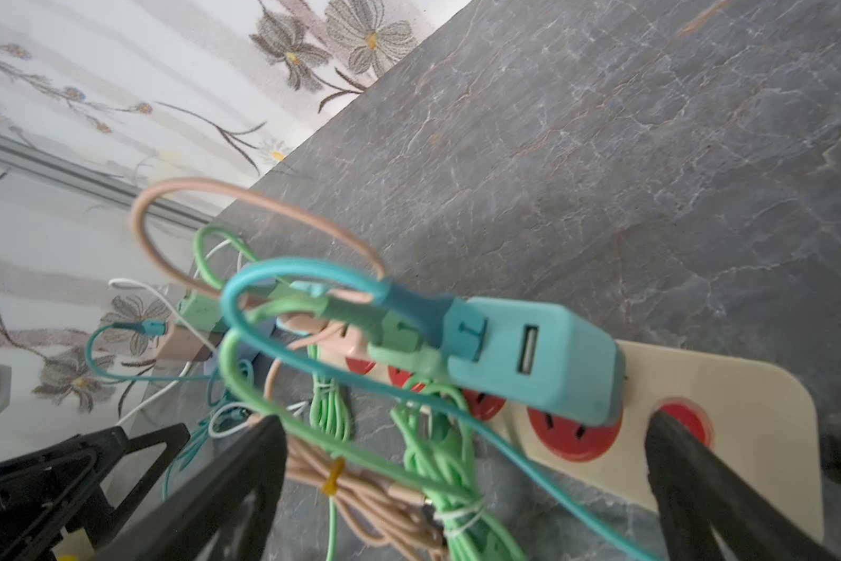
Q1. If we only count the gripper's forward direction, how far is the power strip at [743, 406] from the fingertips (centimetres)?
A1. Only counting the approach direction, the power strip at [743, 406] is forward of the fingertip plane by 1.6 cm.

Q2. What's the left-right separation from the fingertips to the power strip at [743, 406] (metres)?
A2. Relative to the jaws, the side-to-side position of the power strip at [743, 406] is 0.089 m right.

